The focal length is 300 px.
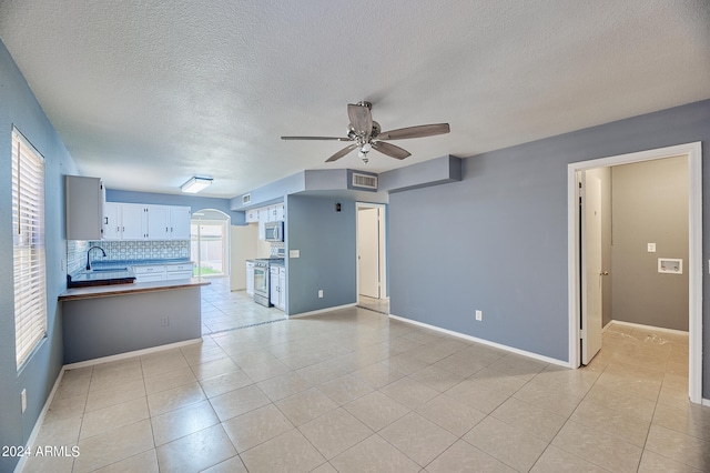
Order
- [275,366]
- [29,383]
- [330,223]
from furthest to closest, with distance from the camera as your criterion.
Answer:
[330,223]
[275,366]
[29,383]

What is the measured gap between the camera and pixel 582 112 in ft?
8.51

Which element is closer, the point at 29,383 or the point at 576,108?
the point at 29,383

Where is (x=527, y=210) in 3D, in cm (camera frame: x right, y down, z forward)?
(198, -30, 342)

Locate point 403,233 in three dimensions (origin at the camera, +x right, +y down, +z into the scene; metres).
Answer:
(0.79, -0.05, 4.87)

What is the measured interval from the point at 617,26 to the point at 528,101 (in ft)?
2.72

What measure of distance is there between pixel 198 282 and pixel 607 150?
4.85 metres

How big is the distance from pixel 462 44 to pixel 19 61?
265 cm

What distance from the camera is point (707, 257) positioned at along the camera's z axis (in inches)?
94.0

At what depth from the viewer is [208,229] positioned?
10555mm

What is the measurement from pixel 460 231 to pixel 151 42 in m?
3.66

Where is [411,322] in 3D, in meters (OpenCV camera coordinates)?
(0.89, 1.37, 4.75)

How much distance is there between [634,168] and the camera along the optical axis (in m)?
4.39

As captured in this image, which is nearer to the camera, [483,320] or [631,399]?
[631,399]

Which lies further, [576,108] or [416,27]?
[576,108]

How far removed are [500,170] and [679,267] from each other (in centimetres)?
296

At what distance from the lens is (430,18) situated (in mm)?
1485

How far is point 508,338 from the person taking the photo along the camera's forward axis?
11.8 ft

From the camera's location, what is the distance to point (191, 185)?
215 inches

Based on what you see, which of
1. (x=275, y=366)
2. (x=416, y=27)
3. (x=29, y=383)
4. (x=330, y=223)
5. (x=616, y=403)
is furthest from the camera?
(x=330, y=223)

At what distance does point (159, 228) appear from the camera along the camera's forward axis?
6734 millimetres

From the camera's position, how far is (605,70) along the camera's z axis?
1.95 m

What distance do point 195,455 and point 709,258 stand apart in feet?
13.4
